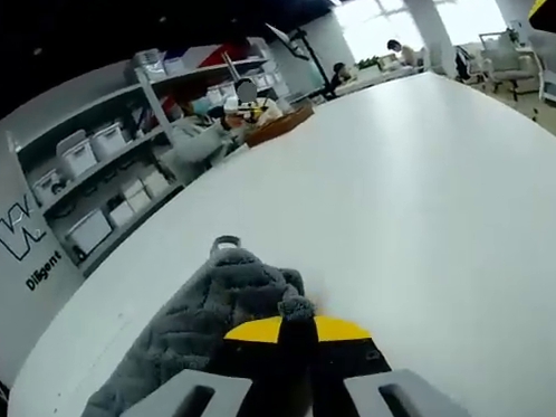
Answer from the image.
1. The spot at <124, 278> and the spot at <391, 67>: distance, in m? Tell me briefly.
About 3.5 m apart.
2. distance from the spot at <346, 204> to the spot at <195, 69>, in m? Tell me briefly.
Approximately 3.0 m.
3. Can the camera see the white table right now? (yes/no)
yes
